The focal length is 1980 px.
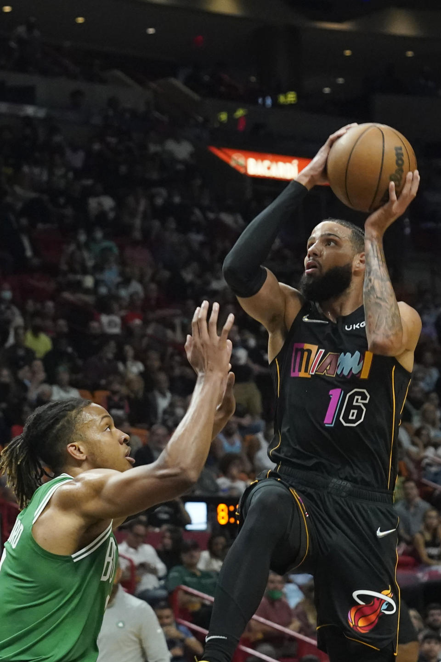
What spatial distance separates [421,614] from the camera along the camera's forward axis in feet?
60.3

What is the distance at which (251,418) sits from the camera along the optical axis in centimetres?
2416

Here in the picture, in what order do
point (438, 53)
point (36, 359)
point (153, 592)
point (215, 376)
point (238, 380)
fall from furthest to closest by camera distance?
point (438, 53), point (238, 380), point (36, 359), point (153, 592), point (215, 376)

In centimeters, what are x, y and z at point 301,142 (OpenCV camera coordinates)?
(149, -349, 3672)

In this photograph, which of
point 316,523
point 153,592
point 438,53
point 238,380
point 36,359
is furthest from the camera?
point 438,53

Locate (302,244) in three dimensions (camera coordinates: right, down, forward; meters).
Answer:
(1.54, -1.64, 37.37)

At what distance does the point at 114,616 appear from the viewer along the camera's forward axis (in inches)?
482

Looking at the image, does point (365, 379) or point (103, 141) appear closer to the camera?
point (365, 379)

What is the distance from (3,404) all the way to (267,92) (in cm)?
2169

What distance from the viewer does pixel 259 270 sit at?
8250 mm

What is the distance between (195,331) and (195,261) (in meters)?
25.2

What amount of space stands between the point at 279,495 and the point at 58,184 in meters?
23.6

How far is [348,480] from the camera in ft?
26.4

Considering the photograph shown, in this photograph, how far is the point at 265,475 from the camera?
8.41 meters

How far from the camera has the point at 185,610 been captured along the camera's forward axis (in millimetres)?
15844

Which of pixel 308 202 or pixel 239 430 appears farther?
pixel 308 202

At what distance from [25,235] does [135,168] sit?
5062 mm

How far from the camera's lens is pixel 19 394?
66.8 feet

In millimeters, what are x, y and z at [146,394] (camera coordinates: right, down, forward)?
(-844, 721, 22562)

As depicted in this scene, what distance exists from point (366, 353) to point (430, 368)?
2140cm

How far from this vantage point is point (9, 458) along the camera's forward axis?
7.58 metres

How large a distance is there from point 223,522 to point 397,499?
6382 mm

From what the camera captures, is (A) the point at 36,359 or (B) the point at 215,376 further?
(A) the point at 36,359
